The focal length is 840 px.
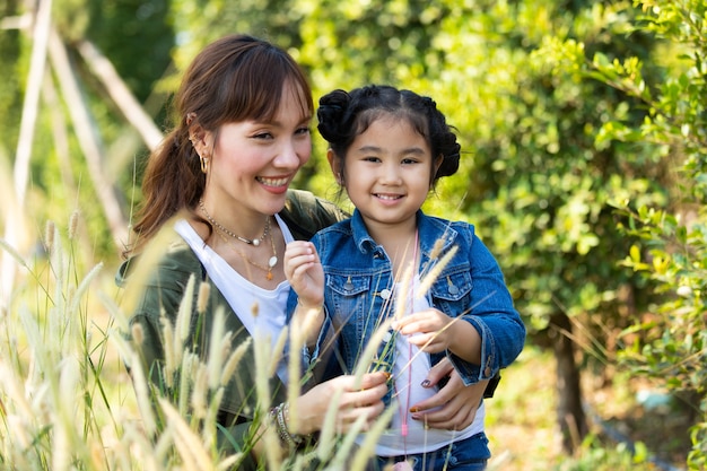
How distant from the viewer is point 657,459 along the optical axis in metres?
4.86

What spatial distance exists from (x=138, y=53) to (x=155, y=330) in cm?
1260

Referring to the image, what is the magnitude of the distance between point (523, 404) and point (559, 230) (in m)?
2.27

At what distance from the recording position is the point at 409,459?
7.80 feet

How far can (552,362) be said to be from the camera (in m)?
6.77

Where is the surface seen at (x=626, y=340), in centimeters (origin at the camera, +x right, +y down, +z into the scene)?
(190, 73, 589)

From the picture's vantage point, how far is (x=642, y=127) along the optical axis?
2.84 metres

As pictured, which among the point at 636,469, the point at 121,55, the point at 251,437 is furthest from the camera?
the point at 121,55

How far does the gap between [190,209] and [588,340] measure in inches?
121

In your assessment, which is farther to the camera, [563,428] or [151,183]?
[563,428]

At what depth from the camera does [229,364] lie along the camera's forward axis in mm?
1566

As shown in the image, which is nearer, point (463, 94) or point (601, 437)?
point (463, 94)

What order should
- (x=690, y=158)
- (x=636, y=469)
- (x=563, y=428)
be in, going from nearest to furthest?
1. (x=690, y=158)
2. (x=636, y=469)
3. (x=563, y=428)

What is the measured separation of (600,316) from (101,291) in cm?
382

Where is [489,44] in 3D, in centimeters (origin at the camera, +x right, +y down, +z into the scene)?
(74, -104, 460)

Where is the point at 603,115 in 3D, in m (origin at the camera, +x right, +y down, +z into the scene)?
(1.30, -0.62, 4.38)

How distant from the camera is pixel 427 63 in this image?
5.33 meters

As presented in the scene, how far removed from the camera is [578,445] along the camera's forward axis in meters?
5.25

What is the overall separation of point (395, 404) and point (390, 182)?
1.05 meters

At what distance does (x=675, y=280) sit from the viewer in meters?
2.81

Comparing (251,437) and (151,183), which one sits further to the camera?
(151,183)

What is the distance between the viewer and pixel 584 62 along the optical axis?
3.12m

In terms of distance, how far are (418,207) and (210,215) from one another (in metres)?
0.73
